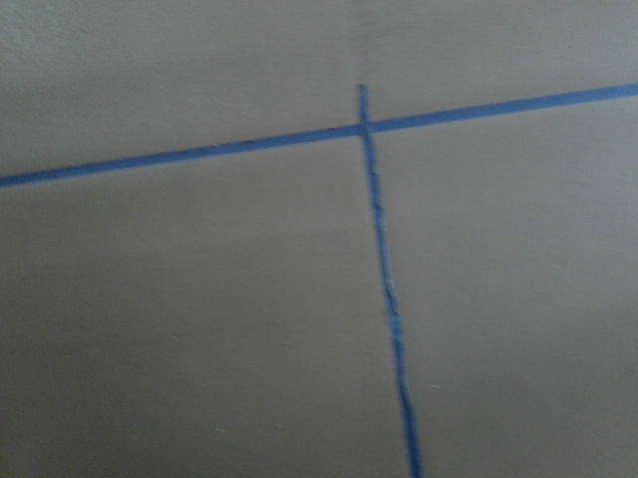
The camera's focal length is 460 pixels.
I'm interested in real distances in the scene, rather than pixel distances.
The point at 527,338 and the point at 96,21 are 48 centimetres apart.
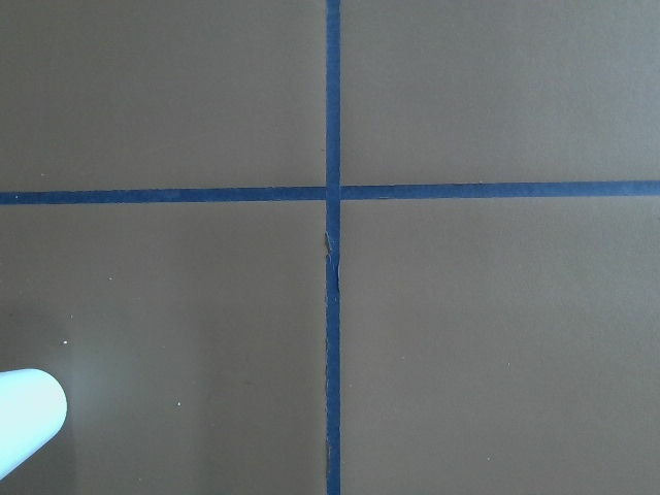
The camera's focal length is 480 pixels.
The point at 229,434 and the point at 367,52 are 30 centimetres apart.
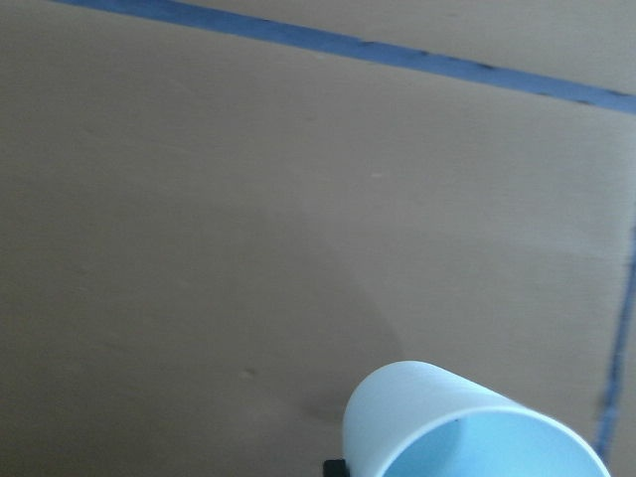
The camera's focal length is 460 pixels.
The point at 316,422 and the point at 218,256 are 9 centimetres apart.
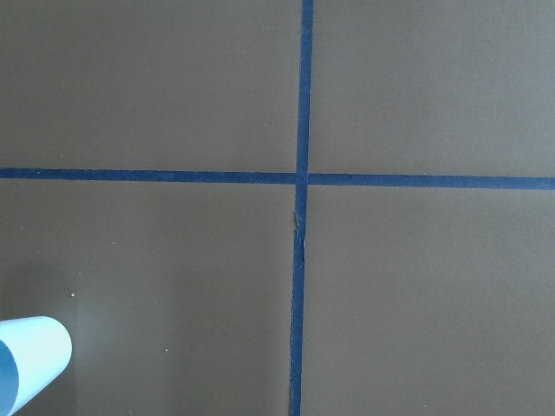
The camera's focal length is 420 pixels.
The point at 53,401 and the point at 392,354 are 31 centimetres apart.
